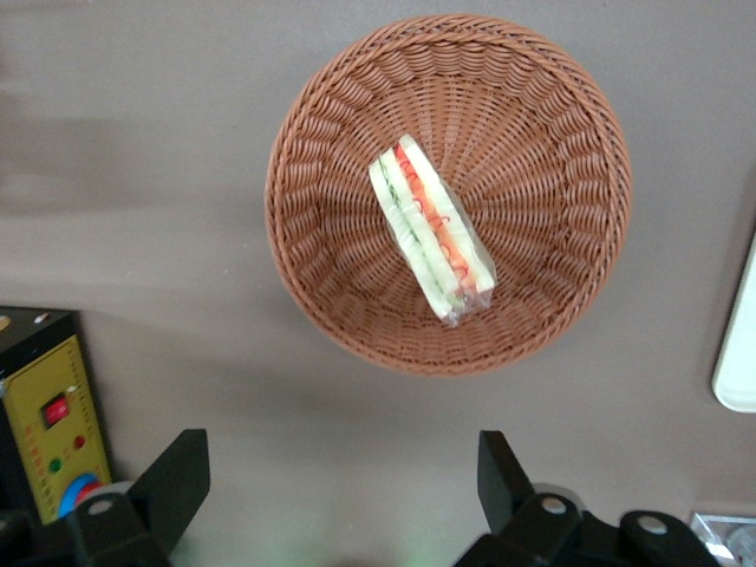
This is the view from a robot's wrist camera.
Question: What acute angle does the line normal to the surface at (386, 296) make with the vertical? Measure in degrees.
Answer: 4

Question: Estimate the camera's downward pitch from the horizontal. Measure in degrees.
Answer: 69

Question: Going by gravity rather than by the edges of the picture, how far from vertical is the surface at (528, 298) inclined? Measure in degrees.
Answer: 35

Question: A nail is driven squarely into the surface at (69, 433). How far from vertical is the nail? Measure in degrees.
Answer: 90

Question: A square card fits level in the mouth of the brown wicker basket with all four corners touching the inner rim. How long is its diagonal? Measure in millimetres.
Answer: 272

